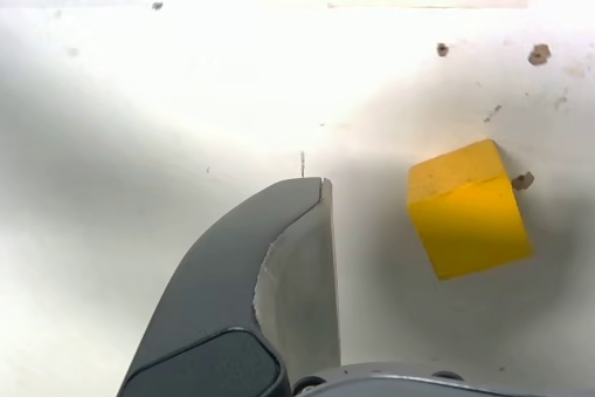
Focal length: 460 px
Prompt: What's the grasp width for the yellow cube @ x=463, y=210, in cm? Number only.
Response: 4.0

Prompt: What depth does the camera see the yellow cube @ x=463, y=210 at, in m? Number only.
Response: 0.184

